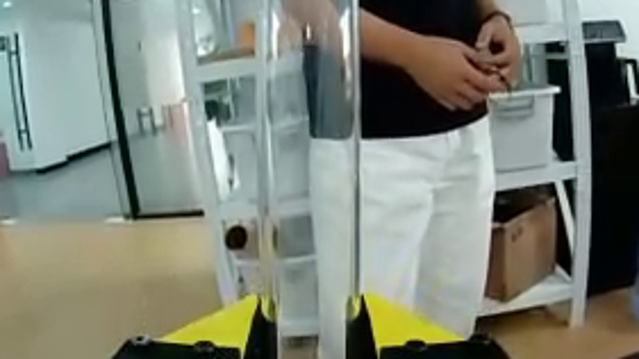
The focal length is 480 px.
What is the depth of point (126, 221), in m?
3.230
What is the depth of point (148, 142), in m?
3.334
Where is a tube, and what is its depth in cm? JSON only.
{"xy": [305, 101], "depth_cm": 9.5}
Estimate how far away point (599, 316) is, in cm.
138.8
